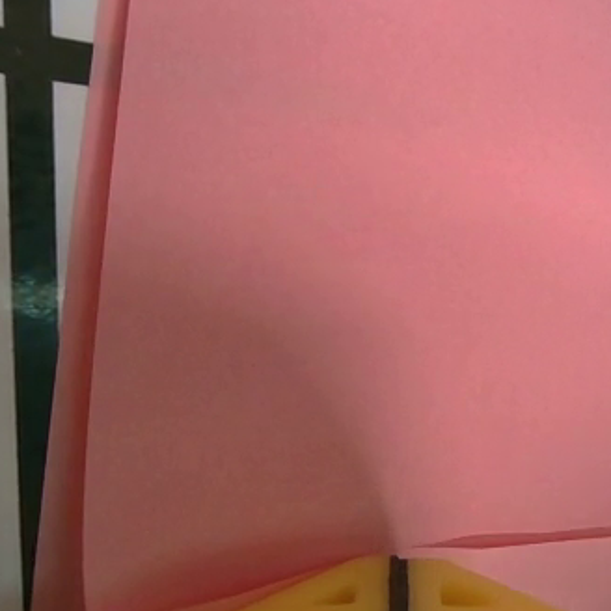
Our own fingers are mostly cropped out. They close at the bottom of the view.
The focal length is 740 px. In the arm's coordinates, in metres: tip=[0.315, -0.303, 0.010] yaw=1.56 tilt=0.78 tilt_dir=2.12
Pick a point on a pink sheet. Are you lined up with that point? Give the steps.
Pink sheet: at (380, 293)
Going straight down, the gripper lands at: (382, 586)
Gap right in the picture ≈ 0.000 m
Gap up in the picture ≈ 0.039 m
Picture right, in the arm's axes = (cos(yaw), sin(yaw)) = (cos(1.56), sin(1.56)) = (0.011, 1.000)
Picture up, in the arm's axes = (-sin(yaw), cos(yaw)) = (-1.000, 0.011)
Move = gap right · picture right + gap up · picture up = 0.000 · (0.011, 1.000) + 0.039 · (-1.000, 0.011) = (-0.039, 0.000) m
Target = tip + move = (0.315, -0.303) + (-0.039, 0.000) = (0.276, -0.303) m
Distance to move = √((-0.039)² + 0.000²) = 0.039 m
Lined up (within 0.02 m)? 0.039 ≥ 0.02, so no
